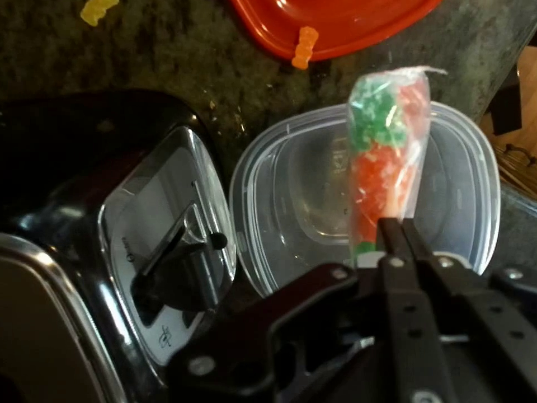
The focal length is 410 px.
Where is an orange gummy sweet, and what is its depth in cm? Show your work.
Position in the image: (304, 47)
Edges: (297, 68), (311, 27)
Span in pixels = √((311 − 297)² + (68 − 27)²) = 43 px
Actual span ≈ 3.0 cm
Distance = focal length × actual span / span in pixels = 410 × 3.0 / 43 = 28.6 cm
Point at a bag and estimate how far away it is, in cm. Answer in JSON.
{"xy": [384, 151], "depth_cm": 16.7}
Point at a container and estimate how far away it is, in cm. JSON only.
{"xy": [458, 184], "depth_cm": 27.3}
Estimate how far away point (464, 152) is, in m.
0.25
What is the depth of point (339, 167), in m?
0.32
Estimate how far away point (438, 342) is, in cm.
8.5
